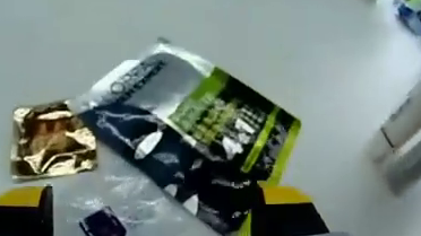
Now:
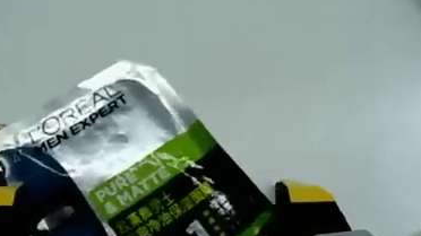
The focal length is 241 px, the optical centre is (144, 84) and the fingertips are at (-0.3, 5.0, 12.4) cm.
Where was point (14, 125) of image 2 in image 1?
[79, 98]
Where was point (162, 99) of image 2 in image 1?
[188, 60]
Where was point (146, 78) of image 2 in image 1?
[171, 50]
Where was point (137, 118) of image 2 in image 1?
[177, 72]
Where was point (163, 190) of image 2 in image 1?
[213, 104]
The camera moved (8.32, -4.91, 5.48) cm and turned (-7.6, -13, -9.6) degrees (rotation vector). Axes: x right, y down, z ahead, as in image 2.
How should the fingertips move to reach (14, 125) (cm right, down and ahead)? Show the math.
Same point in image 1: (79, 98)
Lens distortion: too large to triangulate
Depth ≈ 14.1 cm
Right of the camera ≈ -8.7 cm
Down from the camera ≈ 2.7 cm
From the fingertips = (right, down, depth) - fingertips = (-8.7, 2.7, 14.1) - (-0.3, 5.0, 12.4) = (-8.4, -2.3, 1.7) cm
Between the fingers? no
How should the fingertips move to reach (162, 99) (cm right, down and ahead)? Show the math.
Same point in image 1: (188, 60)
Lens distortion: small
Without the rotation = (188, 60) rotated by (7.6, 13, 9.6) degrees = (256, 37)
Shift in x = 256 - 162 = 94 px
Pixels from centre = 256 - 144 = 112 px
Depth = (focal length × move right - pixels from centre × move ahead) / shift = (241 × 8.32 - 112 × 5.48) / 94 = (2005.12 - 613.76) / 94 = 1391.36 / 94 = 14.8 cm
Right of the camera = (x - centre x) × depth / focal length = (162 - 144) × 14.8 / 241 = 1.1 cm
Down from the camera = (y - centre y) × depth / focal length = (99 - 84) × 14.8 / 241 = 0.9 cm
From the fingertips = (right, down, depth) - fingertips = (1.1, 0.9, 14.8) - (-0.3, 5.0, 12.4) = (1.4, -4.1, 2.4) cm
Between the fingers? no
